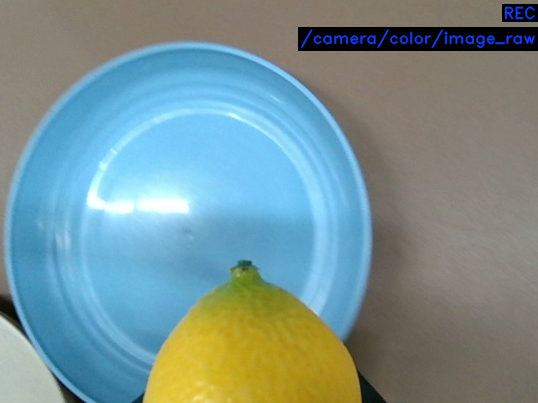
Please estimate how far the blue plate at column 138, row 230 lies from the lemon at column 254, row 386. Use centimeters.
I'd say 16.7 cm.

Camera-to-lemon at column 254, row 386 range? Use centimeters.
That's 9.3 cm.

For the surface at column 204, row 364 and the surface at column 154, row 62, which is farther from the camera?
Farther: the surface at column 154, row 62

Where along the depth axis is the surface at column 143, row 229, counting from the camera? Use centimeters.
Its depth is about 24.2 cm.

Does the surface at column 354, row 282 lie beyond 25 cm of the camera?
No.

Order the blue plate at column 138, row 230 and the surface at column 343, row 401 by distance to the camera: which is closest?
The surface at column 343, row 401 is closer.

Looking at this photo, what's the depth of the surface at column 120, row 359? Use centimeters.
23.3 cm from the camera.

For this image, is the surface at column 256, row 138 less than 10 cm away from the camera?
No.

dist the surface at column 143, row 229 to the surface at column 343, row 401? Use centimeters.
Somewhere around 17.1 cm.

